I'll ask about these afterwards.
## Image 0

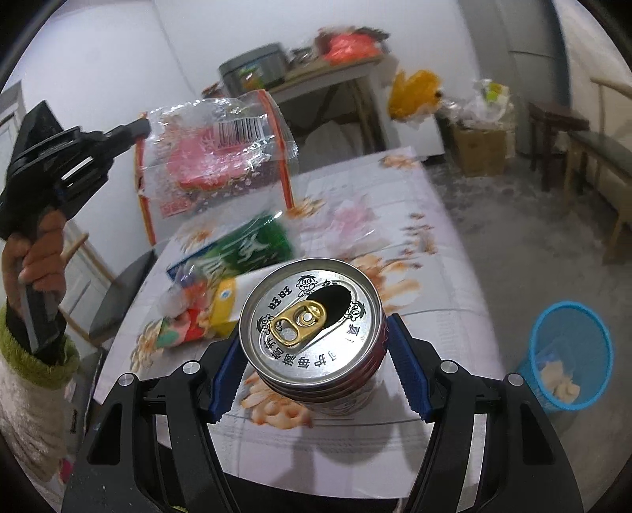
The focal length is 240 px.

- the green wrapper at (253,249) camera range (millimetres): 312
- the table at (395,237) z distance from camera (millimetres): 296
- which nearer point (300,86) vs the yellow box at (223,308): yellow box at (223,308)
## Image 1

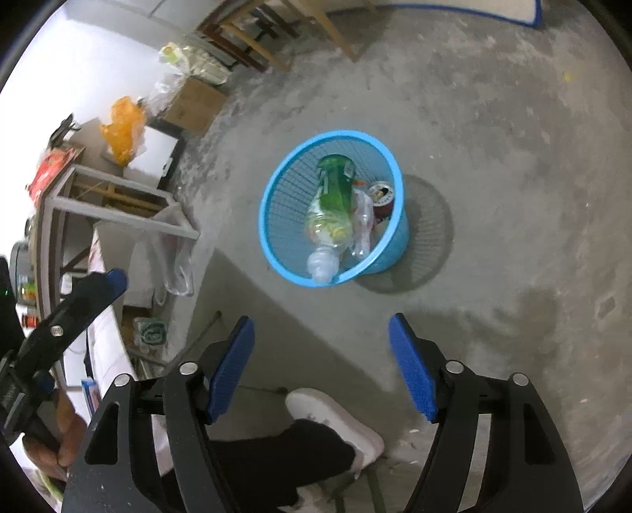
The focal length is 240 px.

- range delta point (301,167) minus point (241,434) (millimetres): -221
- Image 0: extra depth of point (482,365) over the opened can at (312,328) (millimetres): 67
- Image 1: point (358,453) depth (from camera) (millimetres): 361
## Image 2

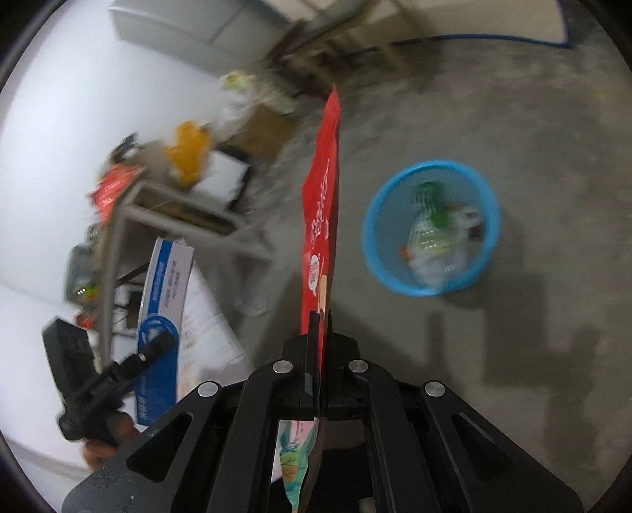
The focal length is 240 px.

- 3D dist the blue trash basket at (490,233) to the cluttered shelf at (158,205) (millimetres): 1851
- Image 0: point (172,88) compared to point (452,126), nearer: point (452,126)
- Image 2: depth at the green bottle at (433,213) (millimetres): 369
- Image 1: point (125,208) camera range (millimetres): 1058
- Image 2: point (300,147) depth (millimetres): 1190
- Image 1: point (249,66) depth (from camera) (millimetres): 1023
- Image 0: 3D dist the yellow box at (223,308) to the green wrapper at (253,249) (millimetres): 91
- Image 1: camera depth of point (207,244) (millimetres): 894
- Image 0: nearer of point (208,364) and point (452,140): point (208,364)
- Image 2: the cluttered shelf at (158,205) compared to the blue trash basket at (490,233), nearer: blue trash basket
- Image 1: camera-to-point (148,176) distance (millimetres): 1197
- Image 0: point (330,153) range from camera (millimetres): 1307
